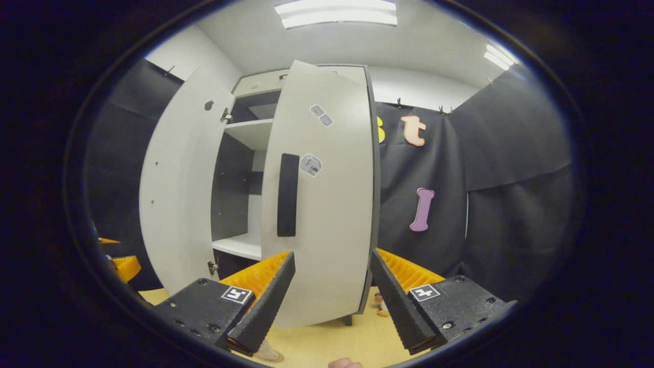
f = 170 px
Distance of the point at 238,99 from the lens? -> 477 mm.
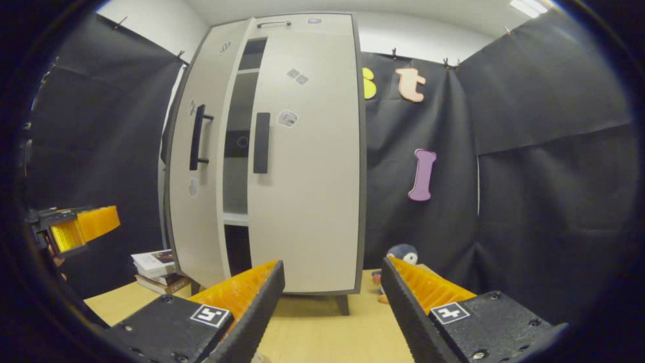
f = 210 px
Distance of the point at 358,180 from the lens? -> 485 mm.
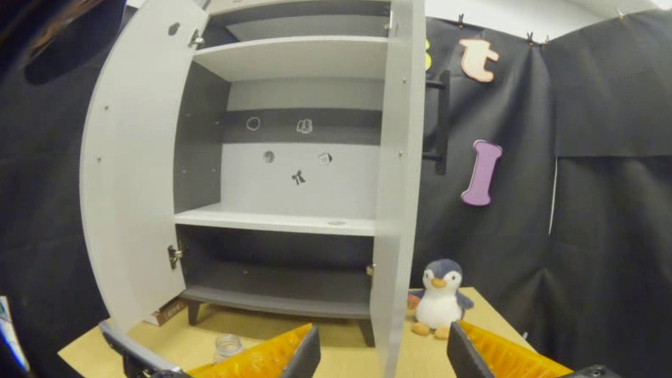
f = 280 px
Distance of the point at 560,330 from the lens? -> 728 mm.
